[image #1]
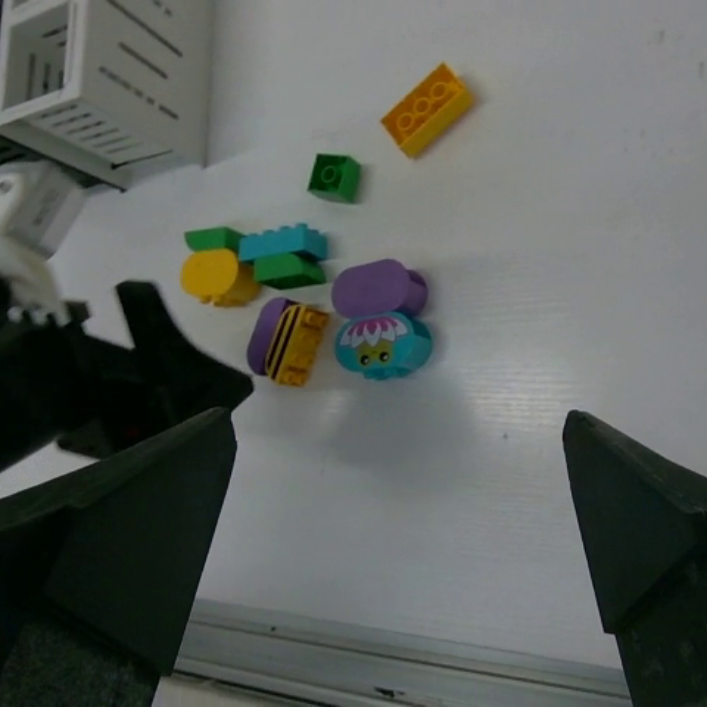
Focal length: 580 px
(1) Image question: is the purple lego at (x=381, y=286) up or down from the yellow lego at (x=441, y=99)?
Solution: down
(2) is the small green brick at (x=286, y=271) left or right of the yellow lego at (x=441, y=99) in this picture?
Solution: left
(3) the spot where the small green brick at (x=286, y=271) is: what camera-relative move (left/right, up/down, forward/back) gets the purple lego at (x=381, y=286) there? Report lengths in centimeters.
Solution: 7.6 cm to the left, then 1.6 cm up, then 3.8 cm forward
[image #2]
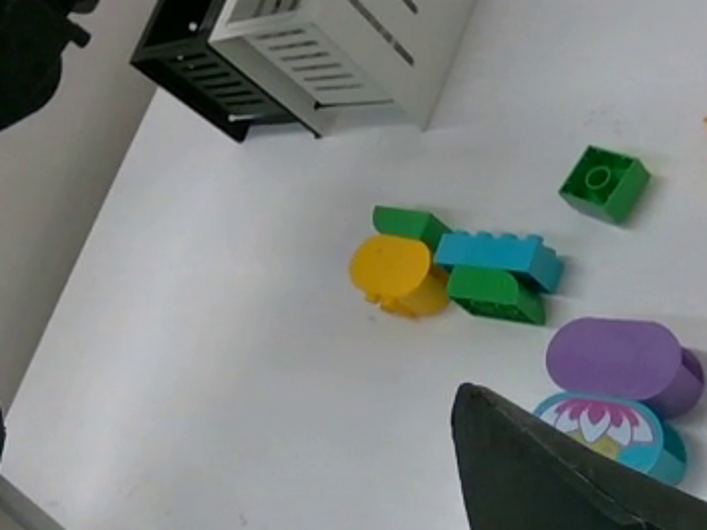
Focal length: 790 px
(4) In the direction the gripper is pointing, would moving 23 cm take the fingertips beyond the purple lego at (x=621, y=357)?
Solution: yes
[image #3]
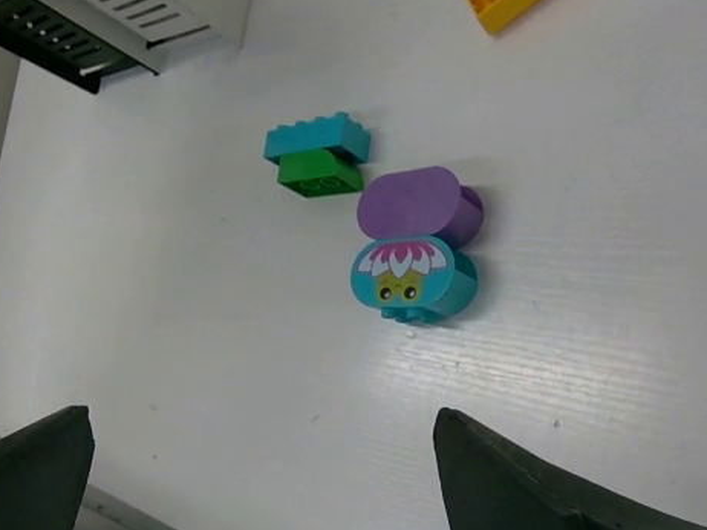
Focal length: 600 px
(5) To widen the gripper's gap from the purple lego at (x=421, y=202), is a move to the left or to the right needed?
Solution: left
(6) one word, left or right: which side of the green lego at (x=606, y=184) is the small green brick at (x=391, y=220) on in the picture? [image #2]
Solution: left
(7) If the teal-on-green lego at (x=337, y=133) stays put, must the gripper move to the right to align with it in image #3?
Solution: yes
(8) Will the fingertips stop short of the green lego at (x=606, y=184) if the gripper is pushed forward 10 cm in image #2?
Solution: yes
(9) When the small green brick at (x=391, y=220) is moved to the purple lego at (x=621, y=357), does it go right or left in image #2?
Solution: right
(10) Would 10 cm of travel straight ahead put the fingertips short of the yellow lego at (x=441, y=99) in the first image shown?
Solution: yes
